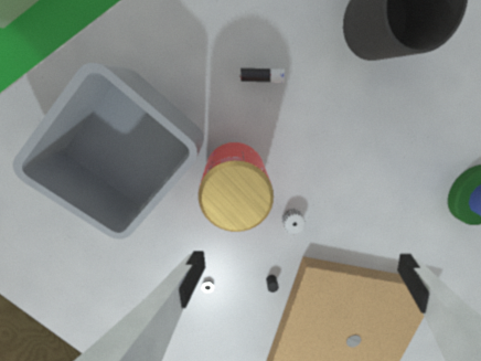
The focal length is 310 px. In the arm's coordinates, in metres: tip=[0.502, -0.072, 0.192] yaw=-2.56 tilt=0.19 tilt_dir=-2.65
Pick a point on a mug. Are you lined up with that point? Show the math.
Mug: pixel (412, 0)
Where the gripper would land: (270, 183)
Offset right in the picture ≈ 0.167 m
Offset up in the picture ≈ 0.170 m
Picture right, in the arm's axes = (cos(yaw), sin(yaw)) = (cos(-2.56), sin(-2.56)) = (-0.836, -0.549)
Picture up, in the arm's axes = (-sin(yaw), cos(yaw)) = (0.549, -0.836)
Move = offset right × picture right + offset up × picture up = 0.167 × (-0.836, -0.549) + 0.170 × (0.549, -0.836) = (-0.046, -0.234) m
New position = tip + move = (0.502, -0.072) + (-0.046, -0.234) = (0.456, -0.306) m
Distance to move = √((-0.046)² + (-0.234)²) = 0.238 m
Lined up (within 0.02 m)? 0.238 ≥ 0.02, so no
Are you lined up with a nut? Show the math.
Nut: pixel (207, 288)
Where the gripper would land: (270, 183)
Offset right in the picture ≈ -0.086 m
Offset up in the picture ≈ -0.189 m
Picture right, in the arm's axes = (cos(yaw), sin(yaw)) = (cos(-2.56), sin(-2.56)) = (-0.836, -0.549)
Picture up, in the arm's axes = (-sin(yaw), cos(yaw)) = (0.549, -0.836)
Move = offset right × picture right + offset up × picture up = -0.086 × (-0.836, -0.549) + (-0.189) × (0.549, -0.836) = (-0.032, 0.205) m
New position = tip + move = (0.502, -0.072) + (-0.032, 0.205) = (0.470, 0.133) m
Distance to move = √((-0.032)² + 0.205²) = 0.207 m
Lined up (within 0.02 m)? 0.207 ≥ 0.02, so no
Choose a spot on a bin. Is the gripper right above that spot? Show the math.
Bin: pixel (109, 149)
Where the gripper would land: (270, 183)
Offset right in the picture ≈ -0.179 m
Offset up in the picture ≈ 0.019 m
Picture right, in the arm's axes = (cos(yaw), sin(yaw)) = (cos(-2.56), sin(-2.56)) = (-0.836, -0.549)
Picture up, in the arm's axes = (-sin(yaw), cos(yaw)) = (0.549, -0.836)
Move = offset right × picture right + offset up × picture up = -0.179 × (-0.836, -0.549) + 0.019 × (0.549, -0.836) = (0.160, 0.082) m
New position = tip + move = (0.502, -0.072) + (0.160, 0.082) = (0.662, 0.010) m
Distance to move = √(0.160² + 0.082²) = 0.180 m
Lined up (within 0.02 m)? 0.180 ≥ 0.02, so no
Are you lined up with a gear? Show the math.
Gear: pixel (294, 221)
Where the gripper would land: (270, 183)
Offset right in the picture ≈ 0.039 m
Offset up in the picture ≈ -0.081 m
Picture right, in the arm's axes = (cos(yaw), sin(yaw)) = (cos(-2.56), sin(-2.56)) = (-0.836, -0.549)
Picture up, in the arm's axes = (-sin(yaw), cos(yaw)) = (0.549, -0.836)
Move = offset right × picture right + offset up × picture up = 0.039 × (-0.836, -0.549) + (-0.081) × (0.549, -0.836) = (-0.077, 0.046) m
New position = tip + move = (0.502, -0.072) + (-0.077, 0.046) = (0.425, -0.026) m
Distance to move = √((-0.077)² + 0.046²) = 0.090 m
Lined up (within 0.02 m)? 0.090 ≥ 0.02, so no
